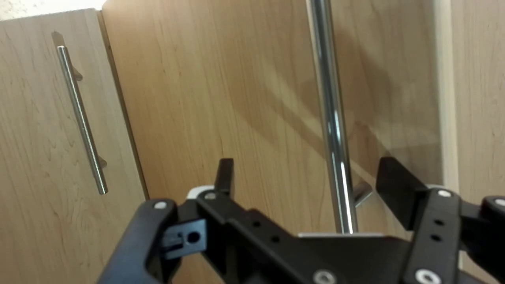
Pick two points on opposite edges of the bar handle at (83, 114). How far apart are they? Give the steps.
True span ≈ 22.7 cm
Edges: (59, 33), (106, 193)
Span in pixels = √((106 - 59)² + (193 - 33)²) = 167 px
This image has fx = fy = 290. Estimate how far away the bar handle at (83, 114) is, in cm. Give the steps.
Distance = focal length · true span / span in pixels = 290 · 22.7 / 167 = 39.4 cm
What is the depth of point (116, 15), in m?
0.398
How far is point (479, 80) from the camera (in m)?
0.488
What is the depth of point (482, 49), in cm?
47.8
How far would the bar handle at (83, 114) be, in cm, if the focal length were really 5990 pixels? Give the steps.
Distance = focal length · true span / span in pixels = 5990 · 22.7 / 167 = 814.2 cm
